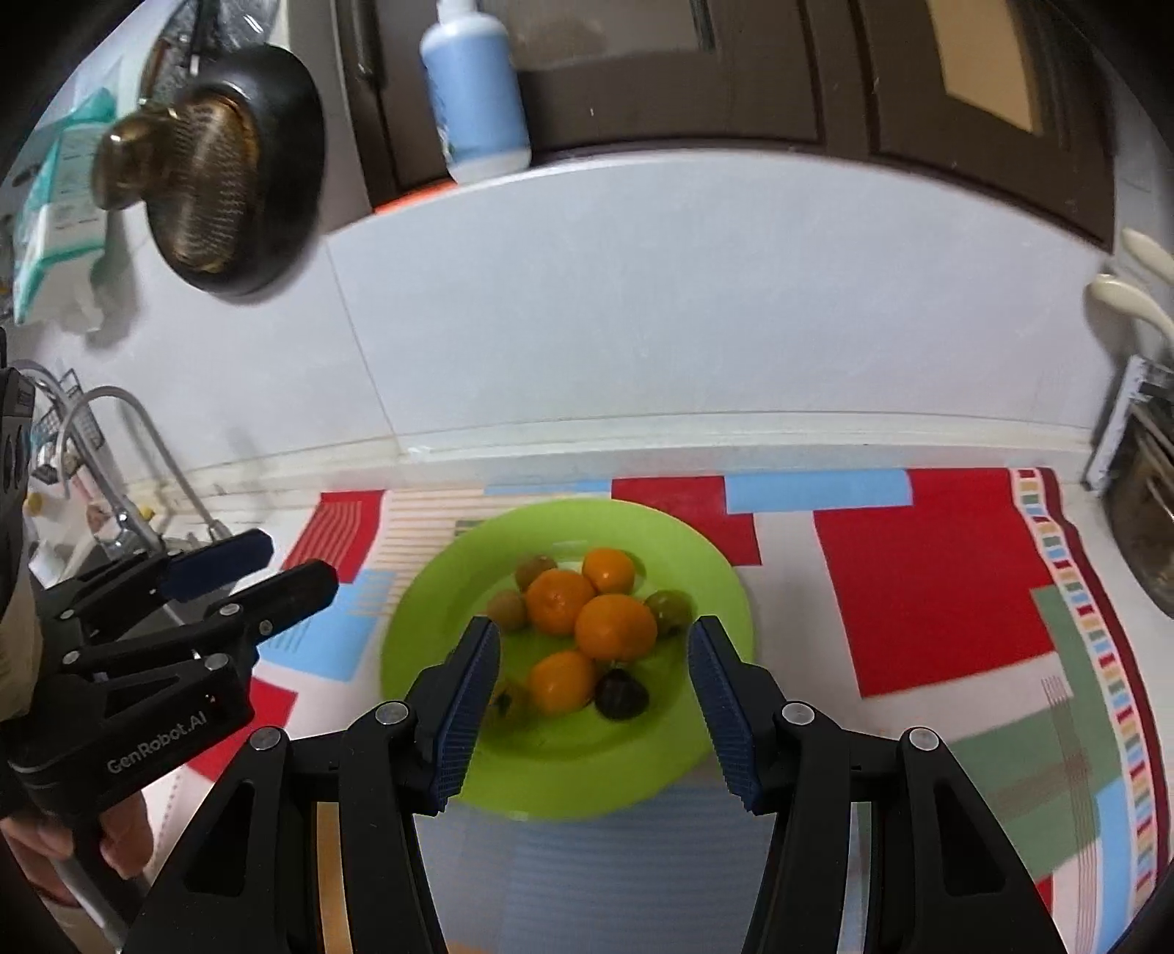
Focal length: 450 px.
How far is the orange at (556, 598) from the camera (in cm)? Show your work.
True span ≈ 3.8 cm
Edges: (538, 629), (573, 571)
Span in pixels = √((573 − 538)² + (629 − 571)²) = 68 px
Depth = focal length × true span / span in pixels = 450 × 3.8 / 68 = 25.1 cm
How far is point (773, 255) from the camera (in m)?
0.24
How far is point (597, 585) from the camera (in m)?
0.26
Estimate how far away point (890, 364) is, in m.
0.27
